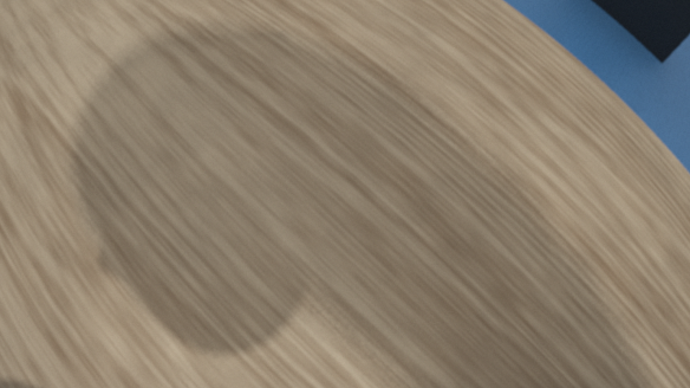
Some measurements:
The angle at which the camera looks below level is 62 deg.
